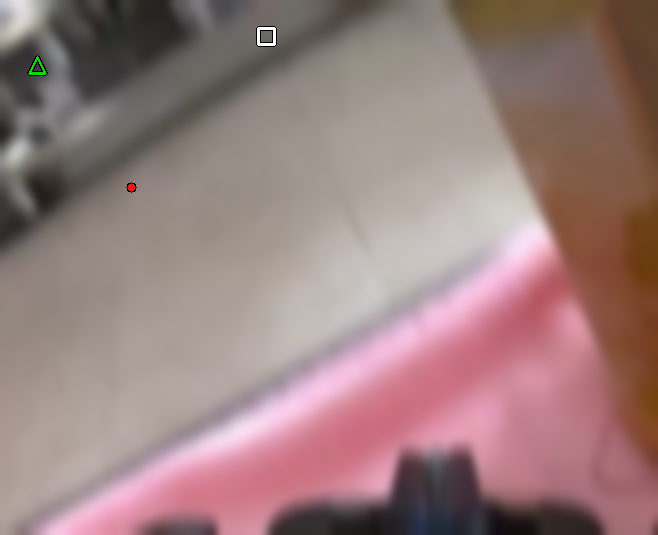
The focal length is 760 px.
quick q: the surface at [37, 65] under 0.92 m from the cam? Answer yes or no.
no
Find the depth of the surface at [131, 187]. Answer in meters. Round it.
approx. 1.8 m
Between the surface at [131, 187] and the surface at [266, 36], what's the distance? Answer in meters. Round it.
approx. 0.6 m
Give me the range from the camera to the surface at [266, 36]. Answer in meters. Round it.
approx. 2.0 m
